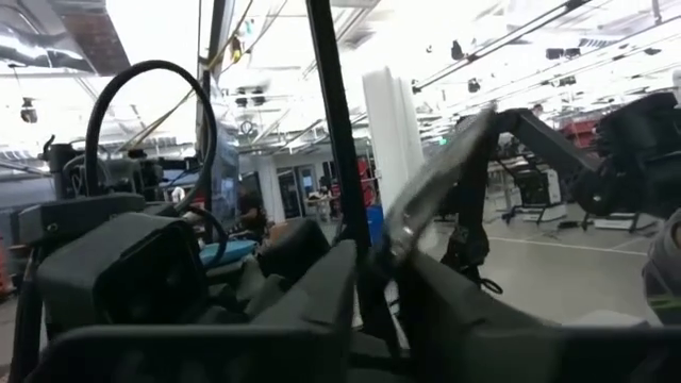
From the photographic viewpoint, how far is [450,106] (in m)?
4.864

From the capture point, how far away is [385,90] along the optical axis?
3.719 meters

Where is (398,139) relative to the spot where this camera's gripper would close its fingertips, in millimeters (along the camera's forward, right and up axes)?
(3614, 582, 613)

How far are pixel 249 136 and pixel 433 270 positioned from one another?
4939mm

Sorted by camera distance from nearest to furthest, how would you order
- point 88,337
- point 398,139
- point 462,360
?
point 88,337 < point 462,360 < point 398,139

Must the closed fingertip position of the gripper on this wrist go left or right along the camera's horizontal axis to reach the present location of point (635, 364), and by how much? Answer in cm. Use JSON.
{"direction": "right", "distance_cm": 2.0}

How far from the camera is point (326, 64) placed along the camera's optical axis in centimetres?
62.5

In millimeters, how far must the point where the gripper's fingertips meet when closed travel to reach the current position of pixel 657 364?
78

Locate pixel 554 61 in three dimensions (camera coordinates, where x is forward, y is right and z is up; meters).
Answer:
(4.277, 2.650, 1.678)

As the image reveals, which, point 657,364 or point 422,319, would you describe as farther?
point 422,319

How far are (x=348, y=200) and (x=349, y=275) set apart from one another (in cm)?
55.3

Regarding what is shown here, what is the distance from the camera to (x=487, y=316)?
0.060 meters

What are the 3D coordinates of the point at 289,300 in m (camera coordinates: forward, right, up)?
(0.065, -0.010, -0.020)

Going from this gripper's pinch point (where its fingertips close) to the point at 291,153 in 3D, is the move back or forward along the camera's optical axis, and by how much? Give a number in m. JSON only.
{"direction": "forward", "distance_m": 4.709}

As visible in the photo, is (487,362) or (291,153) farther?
(291,153)

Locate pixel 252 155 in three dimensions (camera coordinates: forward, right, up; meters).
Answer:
(4.741, -1.251, 0.537)

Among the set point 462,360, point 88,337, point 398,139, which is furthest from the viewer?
point 398,139

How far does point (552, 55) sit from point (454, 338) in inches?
206.81

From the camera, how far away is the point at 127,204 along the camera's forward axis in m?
0.199

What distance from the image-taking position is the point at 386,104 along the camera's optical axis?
12.280 ft

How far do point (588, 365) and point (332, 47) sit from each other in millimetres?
661

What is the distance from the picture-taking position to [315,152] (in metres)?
4.891

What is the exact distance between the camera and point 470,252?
0.738 meters

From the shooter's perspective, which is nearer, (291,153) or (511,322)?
(511,322)

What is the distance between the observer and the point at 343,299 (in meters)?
0.067
